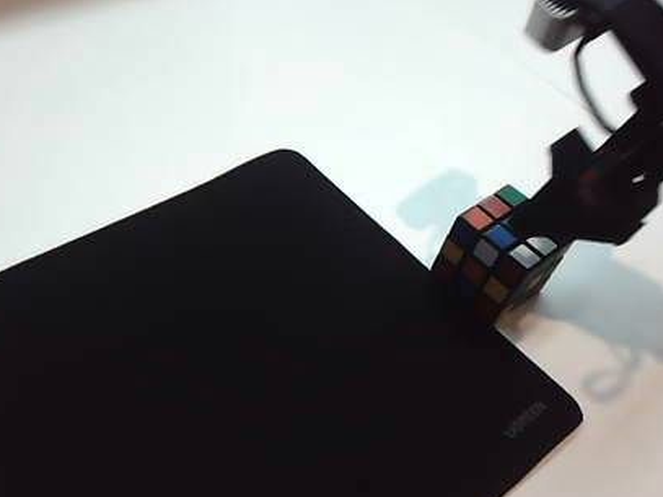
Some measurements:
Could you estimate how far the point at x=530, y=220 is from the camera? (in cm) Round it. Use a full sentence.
The point at x=530, y=220 sits 45 centimetres from the camera.
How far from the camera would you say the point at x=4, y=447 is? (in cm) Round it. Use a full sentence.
Along the camera's viewing axis, the point at x=4, y=447 is 37 centimetres out.
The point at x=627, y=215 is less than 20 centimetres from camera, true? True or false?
False
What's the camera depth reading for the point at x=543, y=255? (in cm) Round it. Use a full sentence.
The point at x=543, y=255 sits 47 centimetres from the camera.
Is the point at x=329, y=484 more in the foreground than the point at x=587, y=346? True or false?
True
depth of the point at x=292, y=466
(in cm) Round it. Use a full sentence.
From the lens, the point at x=292, y=466 is about 40 centimetres away.
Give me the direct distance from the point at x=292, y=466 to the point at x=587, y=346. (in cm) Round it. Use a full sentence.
In the real scene, the point at x=292, y=466 and the point at x=587, y=346 are separated by 23 centimetres, point to point.
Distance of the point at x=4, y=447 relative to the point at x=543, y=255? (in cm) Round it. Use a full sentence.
The estimated distance from the point at x=4, y=447 to the point at x=543, y=255 is 33 centimetres.
